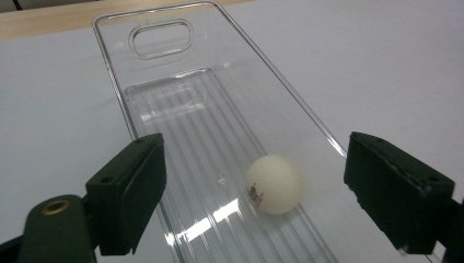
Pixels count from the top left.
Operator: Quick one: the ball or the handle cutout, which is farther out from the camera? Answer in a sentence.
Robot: From the camera's viewpoint, the farther of the handle cutout and the ball is the handle cutout.
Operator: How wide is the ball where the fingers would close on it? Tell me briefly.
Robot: The real width of the ball is roughly 3.6 centimetres.
